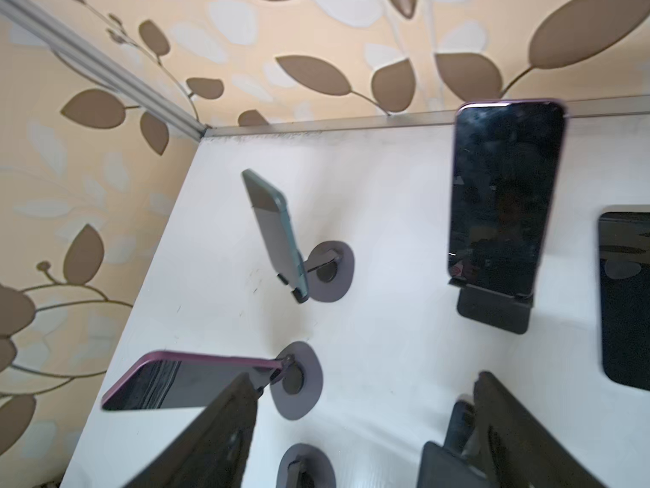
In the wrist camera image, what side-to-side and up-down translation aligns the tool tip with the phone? That's 0.107 m right and 0.006 m up.
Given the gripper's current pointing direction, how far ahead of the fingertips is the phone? 0.136 m from the fingertips.
